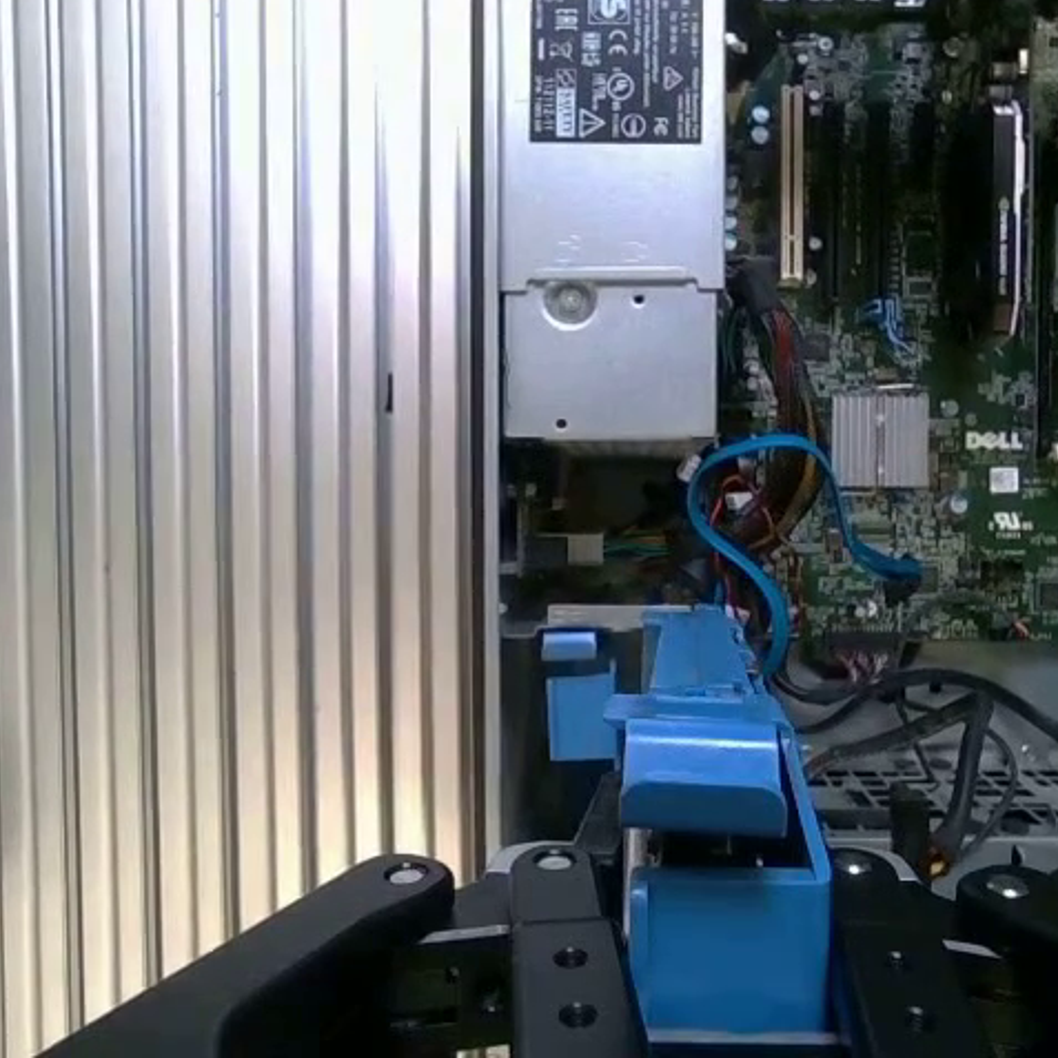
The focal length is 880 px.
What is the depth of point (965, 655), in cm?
41.4
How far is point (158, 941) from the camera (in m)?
0.42
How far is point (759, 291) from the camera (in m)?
0.33
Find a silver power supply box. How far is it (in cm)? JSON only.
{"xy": [613, 76], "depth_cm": 25.2}
